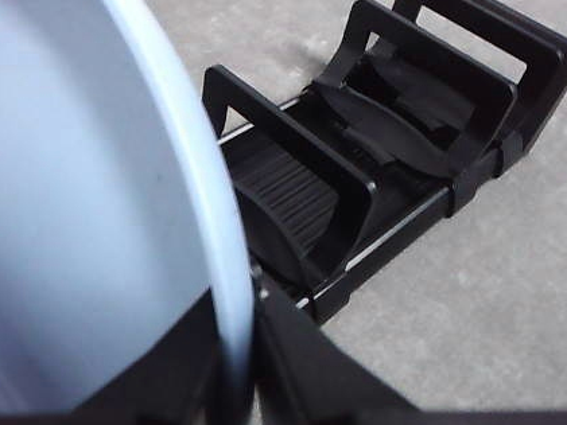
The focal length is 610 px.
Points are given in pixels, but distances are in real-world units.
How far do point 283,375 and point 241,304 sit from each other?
0.017 metres

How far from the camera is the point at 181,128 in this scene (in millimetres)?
93

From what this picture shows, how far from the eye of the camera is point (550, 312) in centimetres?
32.5

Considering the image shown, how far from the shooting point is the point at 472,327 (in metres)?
0.312

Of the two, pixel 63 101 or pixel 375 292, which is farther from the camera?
pixel 375 292

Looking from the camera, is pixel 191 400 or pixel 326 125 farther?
pixel 326 125

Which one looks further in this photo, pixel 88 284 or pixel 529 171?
pixel 529 171

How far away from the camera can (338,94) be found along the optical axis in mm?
380

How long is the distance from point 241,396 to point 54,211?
0.282 ft

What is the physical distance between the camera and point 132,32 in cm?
9.3

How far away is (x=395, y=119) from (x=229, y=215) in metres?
0.284

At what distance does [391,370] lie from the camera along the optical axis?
291mm

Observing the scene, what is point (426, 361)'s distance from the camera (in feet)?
0.975

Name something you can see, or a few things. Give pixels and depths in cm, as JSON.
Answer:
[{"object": "plate rack", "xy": [408, 119], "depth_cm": 38.1}, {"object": "blue plate", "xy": [16, 144], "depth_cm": 16.7}]

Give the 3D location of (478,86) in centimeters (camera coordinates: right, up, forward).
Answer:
(10.3, 6.7, 32.8)

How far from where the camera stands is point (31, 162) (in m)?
0.166

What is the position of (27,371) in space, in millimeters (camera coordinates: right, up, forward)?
(-80, -50, 191)

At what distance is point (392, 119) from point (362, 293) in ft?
0.376
